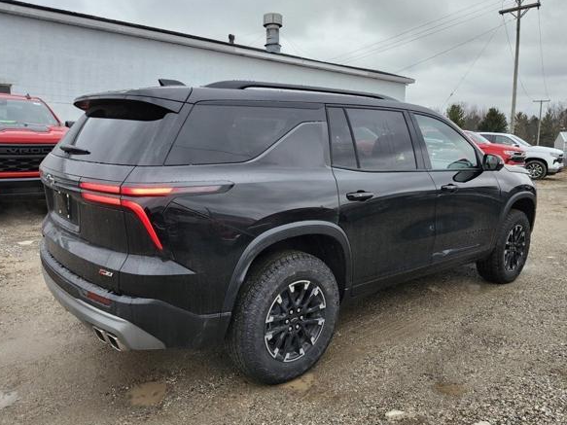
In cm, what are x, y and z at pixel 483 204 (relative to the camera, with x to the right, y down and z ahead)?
(181, -7, 401)

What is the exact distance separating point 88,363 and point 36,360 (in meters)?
0.37

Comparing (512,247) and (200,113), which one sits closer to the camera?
(200,113)

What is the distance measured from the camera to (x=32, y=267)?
4852mm

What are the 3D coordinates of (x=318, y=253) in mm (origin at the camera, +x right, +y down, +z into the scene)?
(235, 274, 2982)

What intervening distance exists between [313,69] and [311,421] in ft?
59.3

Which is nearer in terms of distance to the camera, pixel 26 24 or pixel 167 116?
pixel 167 116

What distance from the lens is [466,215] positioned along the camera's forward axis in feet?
12.7

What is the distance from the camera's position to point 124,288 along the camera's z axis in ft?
7.43

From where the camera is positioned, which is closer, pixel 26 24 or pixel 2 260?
pixel 2 260

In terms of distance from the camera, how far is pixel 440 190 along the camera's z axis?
3.58 meters

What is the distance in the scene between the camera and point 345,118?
3101 mm

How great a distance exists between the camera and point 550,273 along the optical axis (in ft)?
16.5

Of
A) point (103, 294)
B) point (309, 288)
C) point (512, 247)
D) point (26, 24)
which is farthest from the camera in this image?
point (26, 24)

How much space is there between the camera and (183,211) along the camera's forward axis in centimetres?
222

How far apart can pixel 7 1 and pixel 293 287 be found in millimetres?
12477

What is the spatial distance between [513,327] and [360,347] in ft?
4.41

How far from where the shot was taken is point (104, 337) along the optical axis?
7.83 feet

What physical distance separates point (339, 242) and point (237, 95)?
1.12 metres

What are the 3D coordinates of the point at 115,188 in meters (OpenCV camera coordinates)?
(-0.84, -0.12, 2.23)

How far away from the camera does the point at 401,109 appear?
139 inches

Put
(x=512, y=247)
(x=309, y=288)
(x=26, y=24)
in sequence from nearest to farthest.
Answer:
(x=309, y=288)
(x=512, y=247)
(x=26, y=24)

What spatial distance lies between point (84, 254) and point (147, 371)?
957 mm
